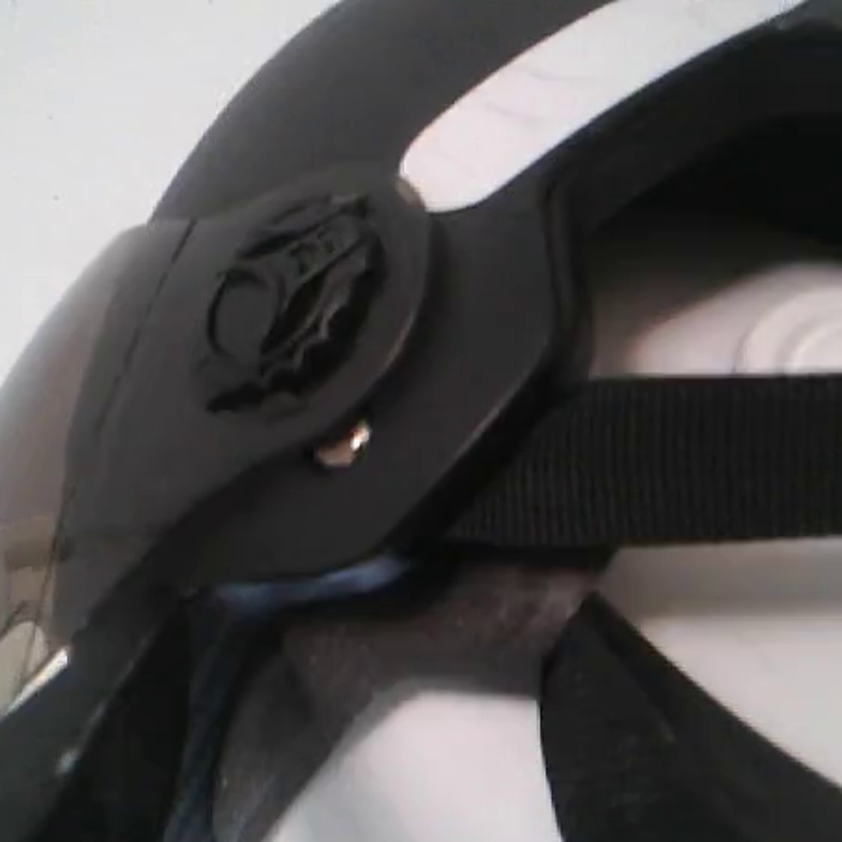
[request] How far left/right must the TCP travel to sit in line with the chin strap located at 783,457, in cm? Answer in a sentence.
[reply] I need to move sideways to line up with the chin strap located at 783,457, and the move is 4.1 centimeters to the right.
